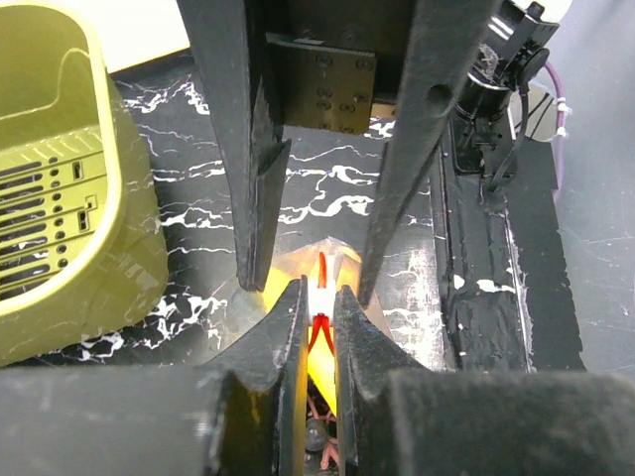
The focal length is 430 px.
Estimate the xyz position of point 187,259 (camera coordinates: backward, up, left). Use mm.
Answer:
(-447, -22, 134)

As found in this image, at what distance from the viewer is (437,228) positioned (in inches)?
18.00

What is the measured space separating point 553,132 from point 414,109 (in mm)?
460

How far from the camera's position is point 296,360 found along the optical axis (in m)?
0.088

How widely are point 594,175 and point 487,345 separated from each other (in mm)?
244

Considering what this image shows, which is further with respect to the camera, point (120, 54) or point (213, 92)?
point (120, 54)

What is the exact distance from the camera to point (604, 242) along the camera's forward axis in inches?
17.55

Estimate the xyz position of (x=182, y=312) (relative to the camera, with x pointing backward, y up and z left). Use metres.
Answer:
(-0.424, -0.074, 0.133)

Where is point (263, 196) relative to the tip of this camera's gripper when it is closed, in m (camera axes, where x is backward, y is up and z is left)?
(-0.006, 0.035, 0.021)

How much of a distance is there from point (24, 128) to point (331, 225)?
34.6 centimetres

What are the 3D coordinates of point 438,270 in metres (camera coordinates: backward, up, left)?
(-0.440, -0.033, -0.125)

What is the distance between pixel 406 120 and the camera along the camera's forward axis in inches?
5.13

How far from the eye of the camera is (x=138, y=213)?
1.129 feet

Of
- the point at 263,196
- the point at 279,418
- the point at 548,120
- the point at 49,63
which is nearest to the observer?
the point at 279,418

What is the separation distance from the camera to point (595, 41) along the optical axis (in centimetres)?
56.2

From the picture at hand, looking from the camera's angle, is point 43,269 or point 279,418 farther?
point 43,269

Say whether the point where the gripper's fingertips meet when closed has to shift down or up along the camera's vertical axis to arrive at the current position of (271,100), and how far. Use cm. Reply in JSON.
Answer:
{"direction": "up", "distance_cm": 7.1}

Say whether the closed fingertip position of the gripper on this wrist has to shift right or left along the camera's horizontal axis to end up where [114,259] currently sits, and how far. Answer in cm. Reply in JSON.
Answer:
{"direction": "left", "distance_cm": 14.5}

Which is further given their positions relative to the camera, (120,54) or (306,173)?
(120,54)

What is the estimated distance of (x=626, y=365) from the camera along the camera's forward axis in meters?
0.395

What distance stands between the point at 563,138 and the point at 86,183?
542mm

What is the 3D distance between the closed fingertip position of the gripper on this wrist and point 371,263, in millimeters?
22

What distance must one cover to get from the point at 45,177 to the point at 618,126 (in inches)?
26.10

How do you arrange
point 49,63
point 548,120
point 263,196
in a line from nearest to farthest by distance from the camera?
point 263,196, point 49,63, point 548,120

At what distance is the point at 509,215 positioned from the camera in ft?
1.507

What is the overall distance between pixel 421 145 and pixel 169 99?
47.3cm

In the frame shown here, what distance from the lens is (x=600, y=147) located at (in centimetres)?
49.5
